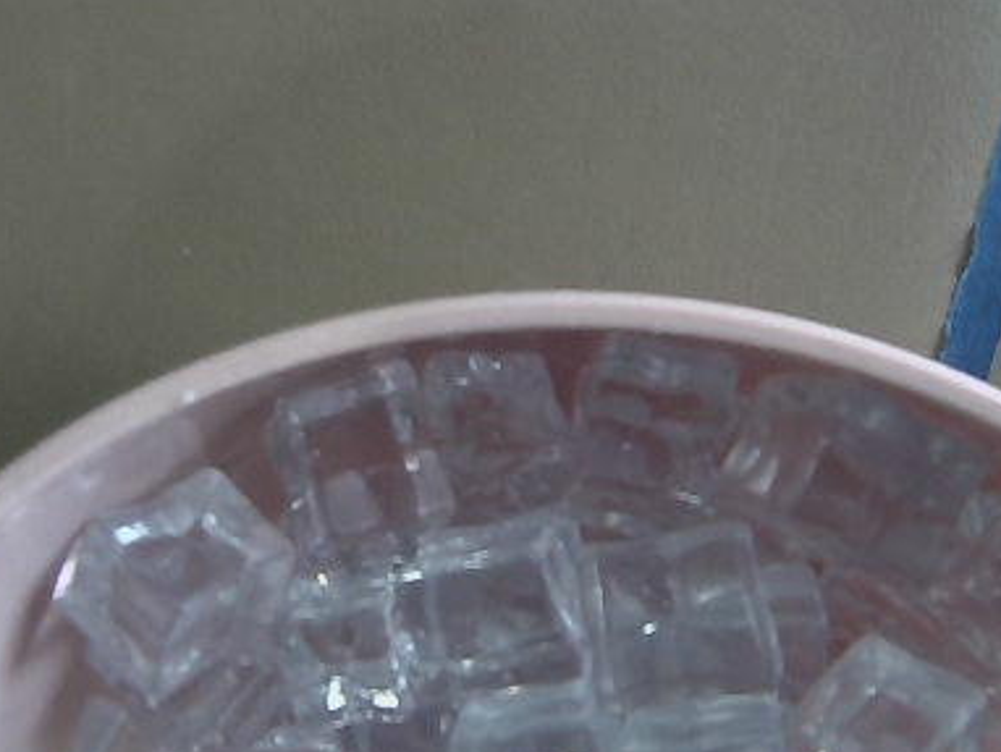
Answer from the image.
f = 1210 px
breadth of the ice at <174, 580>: 3 centimetres
